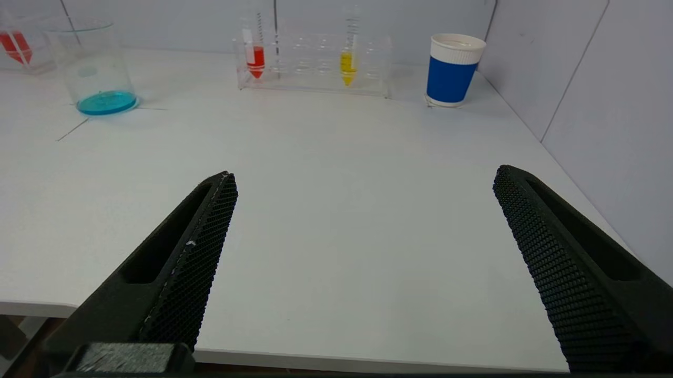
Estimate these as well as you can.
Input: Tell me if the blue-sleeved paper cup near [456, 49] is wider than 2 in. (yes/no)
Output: Yes
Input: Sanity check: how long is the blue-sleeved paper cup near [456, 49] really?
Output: It's about 4.3 in long.
